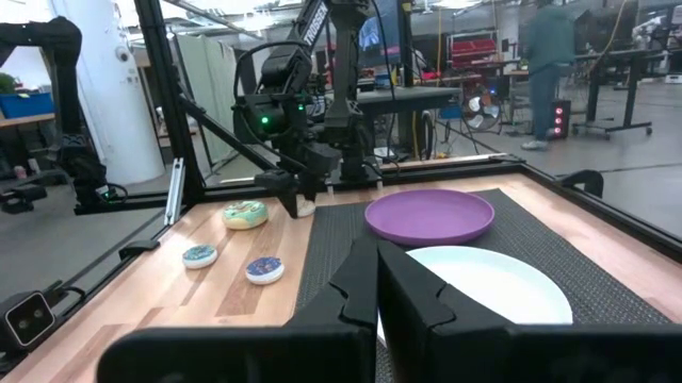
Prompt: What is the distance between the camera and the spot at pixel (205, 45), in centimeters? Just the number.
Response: 362.5

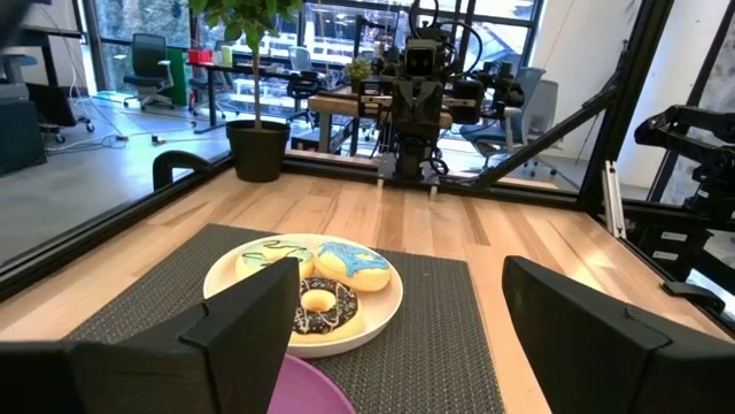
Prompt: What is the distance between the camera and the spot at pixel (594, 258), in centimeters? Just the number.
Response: 55.8

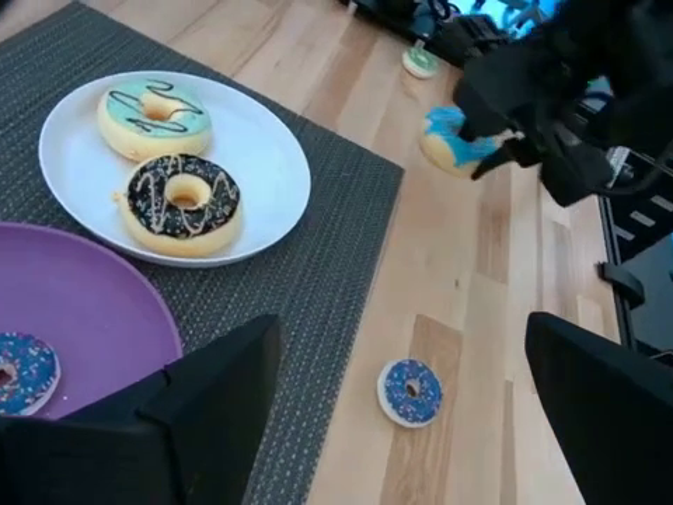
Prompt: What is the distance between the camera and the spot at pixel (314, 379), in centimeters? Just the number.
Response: 31.9

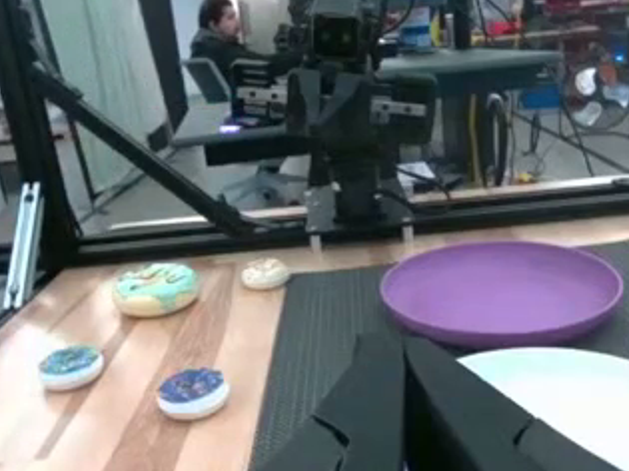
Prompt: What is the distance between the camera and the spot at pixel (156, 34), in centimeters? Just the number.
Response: 410.3

